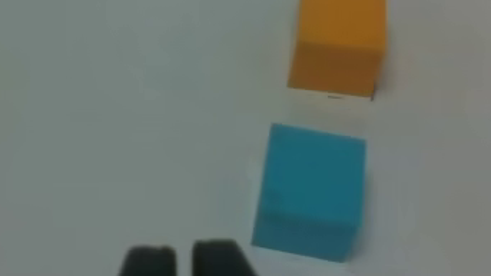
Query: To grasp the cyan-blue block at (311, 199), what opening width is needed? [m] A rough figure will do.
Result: roughly 0.04 m
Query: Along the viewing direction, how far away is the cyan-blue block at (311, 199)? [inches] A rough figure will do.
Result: Around 14 in.
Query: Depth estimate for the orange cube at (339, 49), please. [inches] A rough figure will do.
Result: 16 in from the camera.
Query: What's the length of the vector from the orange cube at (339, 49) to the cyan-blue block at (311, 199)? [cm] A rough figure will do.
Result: 8 cm
